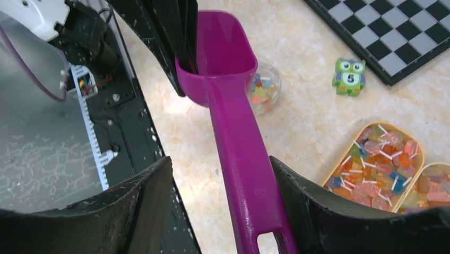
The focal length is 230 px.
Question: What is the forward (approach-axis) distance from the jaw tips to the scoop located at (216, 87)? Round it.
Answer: 3 centimetres.

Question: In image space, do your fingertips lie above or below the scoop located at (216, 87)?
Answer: Below.

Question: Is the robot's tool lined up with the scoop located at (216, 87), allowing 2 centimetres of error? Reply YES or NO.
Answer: NO.

